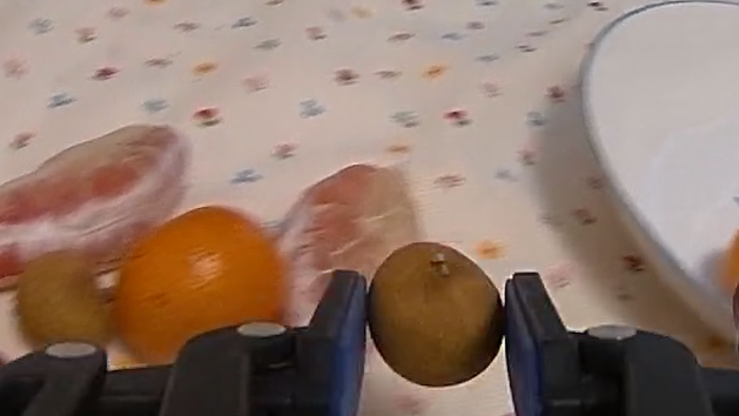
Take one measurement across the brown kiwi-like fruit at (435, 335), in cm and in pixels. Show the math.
Real span ≈ 2.5 cm
Edge pixels: (435, 243), (435, 388)
Apparent span = 388 - 243 = 145 px
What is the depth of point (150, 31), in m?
0.329
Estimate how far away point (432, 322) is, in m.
0.136
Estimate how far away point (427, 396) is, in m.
0.227
